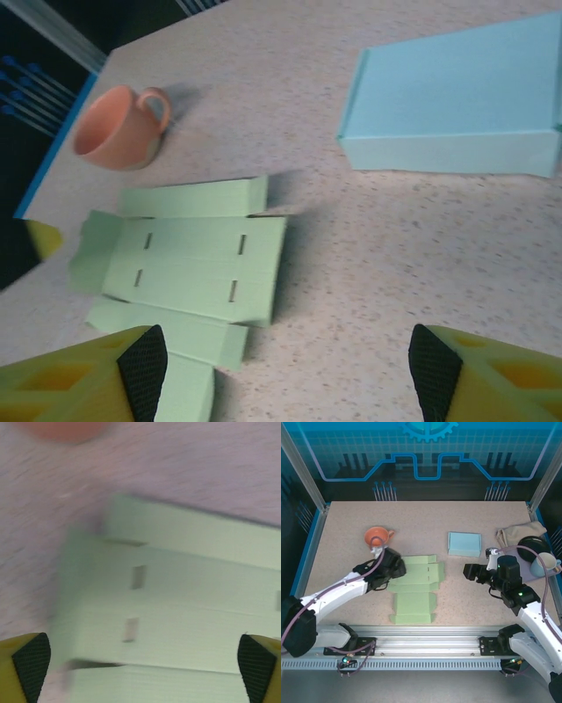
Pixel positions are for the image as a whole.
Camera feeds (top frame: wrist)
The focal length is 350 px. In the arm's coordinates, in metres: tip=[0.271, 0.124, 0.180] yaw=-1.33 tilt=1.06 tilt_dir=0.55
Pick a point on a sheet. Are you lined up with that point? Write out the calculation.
Sheet: pixel (199, 263)
Where the gripper would land if it went straight down: (413, 381)
Offset right in the image ≈ -0.199 m
Offset up in the image ≈ 0.122 m
Image right, in the arm's axes = (cos(yaw), sin(yaw)) = (cos(-1.33), sin(-1.33)) = (0.238, -0.971)
Image up, in the arm's axes = (-sin(yaw), cos(yaw)) = (0.971, 0.238)
Move = offset right × image right + offset up × image up = -0.199 × (0.238, -0.971) + 0.122 × (0.971, 0.238) = (0.071, 0.222) m
Goal = tip + move = (0.271, 0.124) + (0.071, 0.222) = (0.342, 0.346) m
Length of the move = √(0.071² + 0.222²) = 0.233 m
Lined up (within 0.02 m)? 0.233 ≥ 0.02, so no
